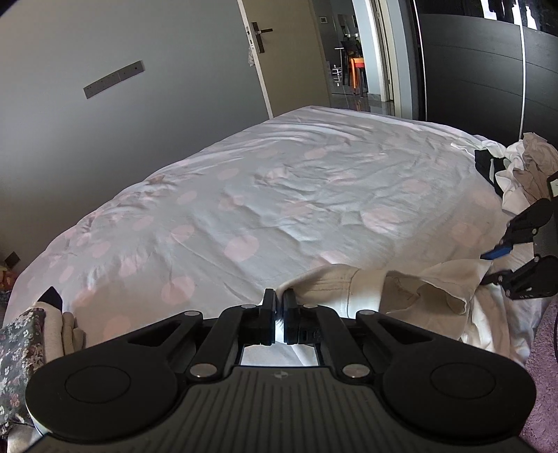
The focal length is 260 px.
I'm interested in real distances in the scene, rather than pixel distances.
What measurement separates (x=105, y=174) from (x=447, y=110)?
2.441 metres

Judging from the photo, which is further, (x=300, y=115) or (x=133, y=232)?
(x=300, y=115)

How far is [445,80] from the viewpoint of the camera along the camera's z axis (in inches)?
51.86

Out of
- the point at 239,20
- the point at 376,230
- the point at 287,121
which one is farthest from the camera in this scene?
the point at 239,20

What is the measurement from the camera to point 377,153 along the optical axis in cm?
70.0

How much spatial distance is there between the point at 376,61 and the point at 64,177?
11.158 ft

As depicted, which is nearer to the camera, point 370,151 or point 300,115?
point 370,151

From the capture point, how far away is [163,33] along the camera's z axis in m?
1.240

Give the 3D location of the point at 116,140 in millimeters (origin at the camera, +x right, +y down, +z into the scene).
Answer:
(-1077, -613, 1386)

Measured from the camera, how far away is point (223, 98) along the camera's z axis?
1.682 metres

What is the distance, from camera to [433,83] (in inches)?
55.74

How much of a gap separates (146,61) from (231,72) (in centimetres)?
63.5

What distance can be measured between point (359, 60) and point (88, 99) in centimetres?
322.3

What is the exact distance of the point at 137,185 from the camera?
0.943 meters

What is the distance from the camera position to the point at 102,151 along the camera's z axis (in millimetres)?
1350

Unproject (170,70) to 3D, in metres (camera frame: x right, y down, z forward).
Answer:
(-0.745, -1.111, 1.397)

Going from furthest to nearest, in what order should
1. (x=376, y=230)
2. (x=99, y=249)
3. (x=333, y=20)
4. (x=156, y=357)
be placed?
(x=333, y=20) > (x=99, y=249) > (x=376, y=230) > (x=156, y=357)

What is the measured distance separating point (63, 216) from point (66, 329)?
4.774ft

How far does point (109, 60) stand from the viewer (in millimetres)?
1128

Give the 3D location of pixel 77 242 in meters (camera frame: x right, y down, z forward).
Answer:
(-0.718, 0.029, 0.716)

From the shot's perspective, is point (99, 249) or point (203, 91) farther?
point (203, 91)

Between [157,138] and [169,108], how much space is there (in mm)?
229

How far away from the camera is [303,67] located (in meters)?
1.858
